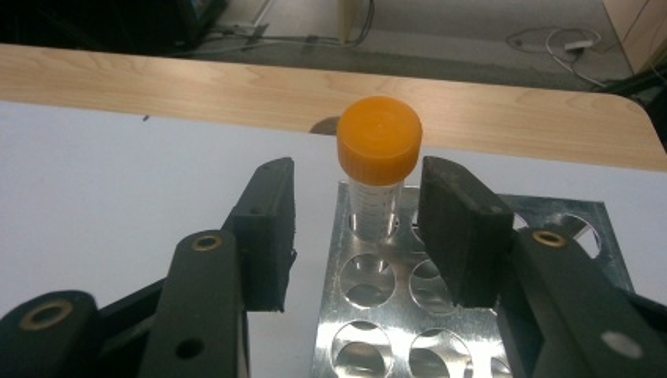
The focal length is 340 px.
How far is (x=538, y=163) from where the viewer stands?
0.765 ft

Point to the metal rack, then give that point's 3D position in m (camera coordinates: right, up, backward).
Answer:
(471, 347), at (0.042, -0.049, -0.104)

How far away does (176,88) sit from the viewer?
1.069 ft

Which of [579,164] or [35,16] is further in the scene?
[35,16]

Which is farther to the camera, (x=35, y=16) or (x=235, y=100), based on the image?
(x=35, y=16)

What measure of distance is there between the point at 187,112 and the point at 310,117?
0.112m

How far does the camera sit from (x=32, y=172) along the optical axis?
246 millimetres

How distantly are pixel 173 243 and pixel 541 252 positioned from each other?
7.89 inches

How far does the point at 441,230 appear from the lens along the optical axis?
87mm

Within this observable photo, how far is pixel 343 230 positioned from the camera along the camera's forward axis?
0.423 ft

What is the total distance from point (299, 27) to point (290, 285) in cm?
162.4

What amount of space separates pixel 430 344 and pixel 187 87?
31.5cm

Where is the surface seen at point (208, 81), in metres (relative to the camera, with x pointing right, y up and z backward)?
(-0.121, 0.105, -0.331)

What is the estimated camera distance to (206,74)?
336mm

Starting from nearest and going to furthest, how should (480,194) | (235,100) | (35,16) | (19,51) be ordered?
(480,194), (235,100), (19,51), (35,16)

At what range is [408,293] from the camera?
0.375ft

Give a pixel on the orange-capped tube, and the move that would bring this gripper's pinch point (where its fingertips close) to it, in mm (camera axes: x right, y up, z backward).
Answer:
(378, 163), offset (2, 13, 32)

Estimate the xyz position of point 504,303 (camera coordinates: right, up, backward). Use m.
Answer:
(0.038, -0.025, -0.076)

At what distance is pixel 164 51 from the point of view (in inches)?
55.24
